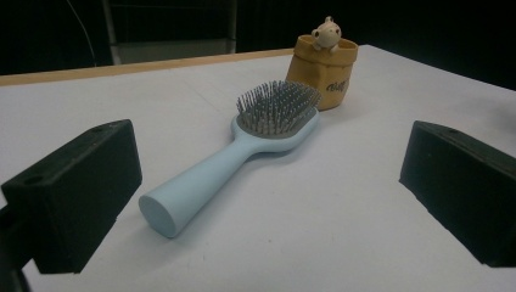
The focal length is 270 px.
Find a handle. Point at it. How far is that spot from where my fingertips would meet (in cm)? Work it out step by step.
Where the fingertips would meet: at (270, 134), depth ≈ 10.8 cm
Handle: at (170, 203), depth ≈ 15.1 cm
Forward = object depth - fingertip depth = 15.1 - 10.8 = 4.3 cm
Right of the fingertips ≈ -5.5 cm
Down from the fingertips ≈ 3.8 cm
Straight-line distance = √(forward² + right² + down²) = √(4.3² + (-5.5)² + 3.8²) = 7.9 cm
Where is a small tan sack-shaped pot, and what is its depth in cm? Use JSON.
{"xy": [321, 67], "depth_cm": 30.2}
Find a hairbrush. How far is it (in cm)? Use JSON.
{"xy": [274, 121], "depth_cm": 23.7}
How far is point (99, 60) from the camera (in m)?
1.469
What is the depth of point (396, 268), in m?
0.162
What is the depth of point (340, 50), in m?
0.298
